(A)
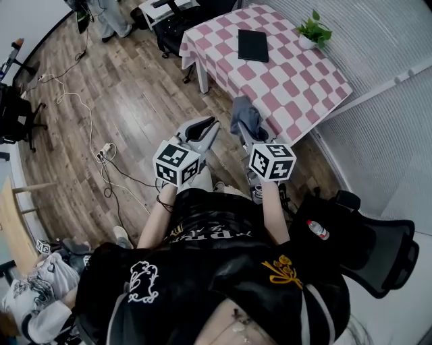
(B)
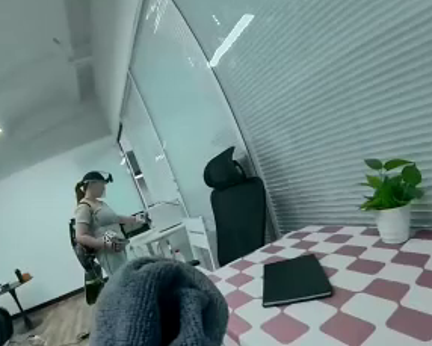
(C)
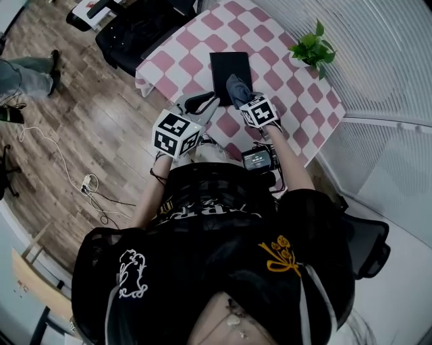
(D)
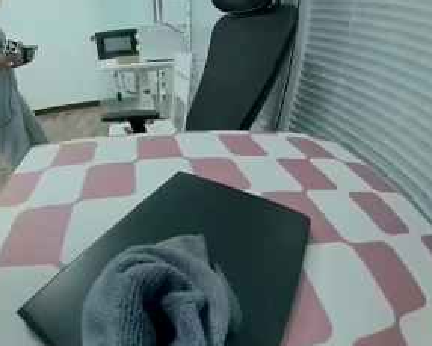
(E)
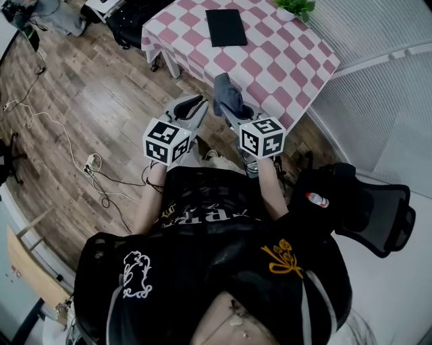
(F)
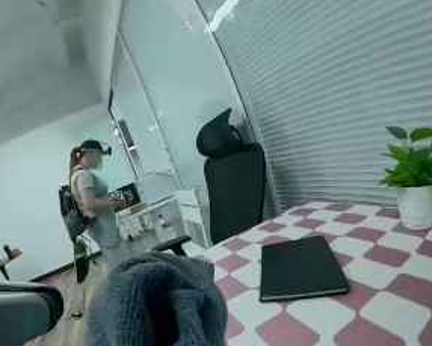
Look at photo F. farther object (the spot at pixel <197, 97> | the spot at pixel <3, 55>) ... the spot at pixel <3, 55>
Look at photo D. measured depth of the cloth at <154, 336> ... 0.07 m
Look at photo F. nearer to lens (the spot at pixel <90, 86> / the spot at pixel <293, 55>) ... the spot at pixel <293, 55>
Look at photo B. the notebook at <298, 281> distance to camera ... 0.51 m
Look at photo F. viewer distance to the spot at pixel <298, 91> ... 0.84 m
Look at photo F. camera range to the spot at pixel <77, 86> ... 3.42 m
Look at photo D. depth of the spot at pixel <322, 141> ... 0.50 m
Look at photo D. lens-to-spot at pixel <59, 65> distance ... 2.70 m
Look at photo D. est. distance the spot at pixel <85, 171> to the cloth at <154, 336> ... 0.26 m
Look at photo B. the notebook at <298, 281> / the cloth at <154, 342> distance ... 0.54 m
